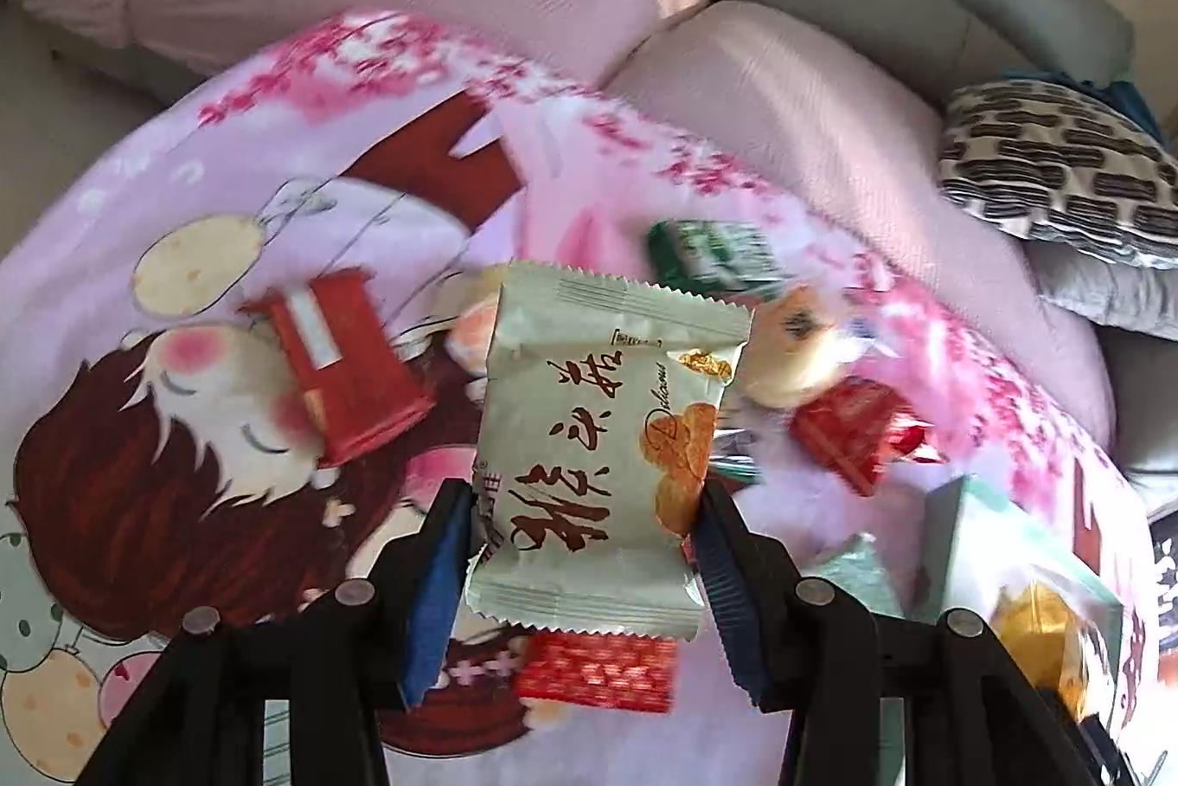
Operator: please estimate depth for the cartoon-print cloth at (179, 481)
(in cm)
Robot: 15.2
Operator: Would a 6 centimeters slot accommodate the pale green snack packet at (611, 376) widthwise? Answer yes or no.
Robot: Yes
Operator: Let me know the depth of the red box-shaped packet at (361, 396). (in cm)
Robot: 17.5
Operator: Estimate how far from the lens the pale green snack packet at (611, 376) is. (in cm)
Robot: 11.9
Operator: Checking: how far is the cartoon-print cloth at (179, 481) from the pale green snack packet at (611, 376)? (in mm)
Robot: 163
